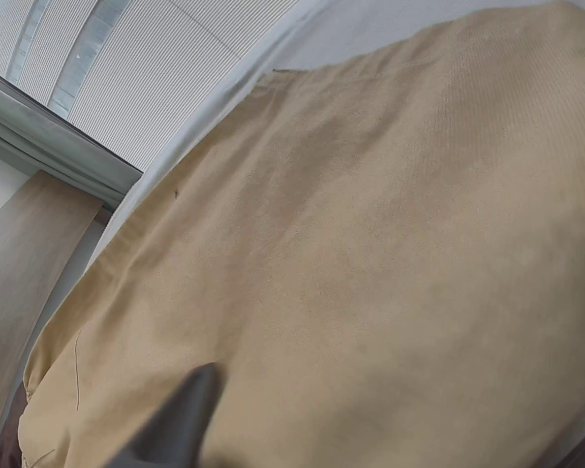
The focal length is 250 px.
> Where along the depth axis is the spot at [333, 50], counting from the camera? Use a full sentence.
The estimated depth of the spot at [333, 50] from the camera is 17.0 centimetres.
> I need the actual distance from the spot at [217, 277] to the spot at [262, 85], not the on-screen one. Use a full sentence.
The actual distance between the spot at [217, 277] and the spot at [262, 85] is close to 16.4 centimetres.
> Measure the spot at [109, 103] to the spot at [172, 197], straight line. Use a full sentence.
The vector from the spot at [109, 103] to the spot at [172, 197] has a length of 112.6 centimetres.
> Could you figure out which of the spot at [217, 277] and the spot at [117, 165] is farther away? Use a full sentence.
Of the spot at [217, 277] and the spot at [117, 165], the one sitting further away is the spot at [117, 165].
